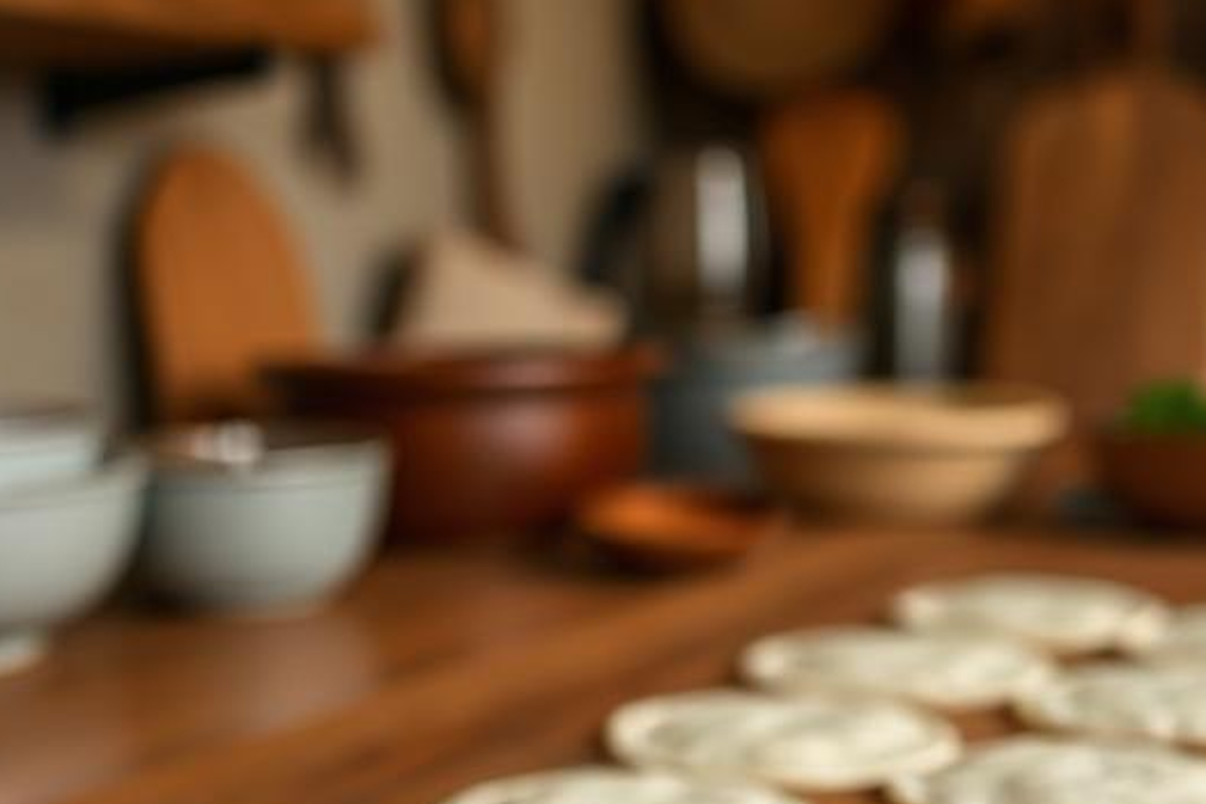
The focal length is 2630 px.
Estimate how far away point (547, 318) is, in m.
1.884
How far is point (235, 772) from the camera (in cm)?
116.2
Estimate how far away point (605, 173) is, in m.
2.227
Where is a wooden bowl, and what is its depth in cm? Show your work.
Pixel: (485, 430)
Endpoints: (283, 407), (646, 435)
Size in the image = √((646 − 283)² + (435 − 407)²) = 364 px
Real size ≈ 20.7 cm
Distance = focal length × real size / size in the image = 2630 × 20.7 / 364 = 149.6 cm
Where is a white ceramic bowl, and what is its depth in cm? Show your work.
Pixel: (899, 446)
Endpoints: (750, 451), (1064, 430)
Size in the image = √((1064 − 750)² + (451 − 430)²) = 315 px
Real size ≈ 19.4 cm
Distance = focal length × real size / size in the image = 2630 × 19.4 / 315 = 162.0 cm
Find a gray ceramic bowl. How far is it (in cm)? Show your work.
Pixel: (263, 513)
Endpoints: (143, 540), (387, 485)
Size in the image = √((387 − 143)² + (540 − 485)²) = 250 px
Real size ≈ 12.7 cm
Distance = focal length × real size / size in the image = 2630 × 12.7 / 250 = 133.6 cm
